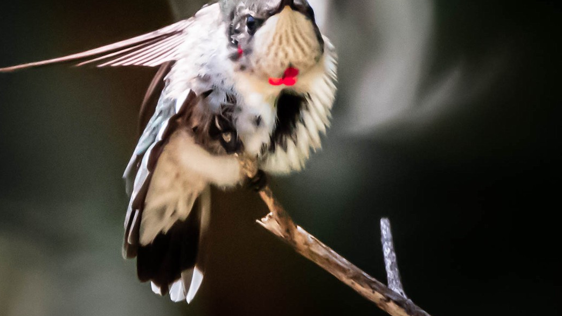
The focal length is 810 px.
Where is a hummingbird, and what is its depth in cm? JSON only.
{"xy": [216, 116], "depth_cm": 17.1}
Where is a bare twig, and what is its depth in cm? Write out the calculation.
Pixel: (390, 258)
Edge pixels: (383, 218), (397, 293)
Size in pixels = √((397 − 383)² + (293 − 218)²) = 76 px
Actual size ≈ 1.7 cm
Distance = focal length × actual size / size in pixels = 810 × 1.7 / 76 = 18.1 cm
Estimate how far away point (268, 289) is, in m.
0.189
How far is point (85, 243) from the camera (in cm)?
18.7
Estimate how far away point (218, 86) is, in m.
0.168
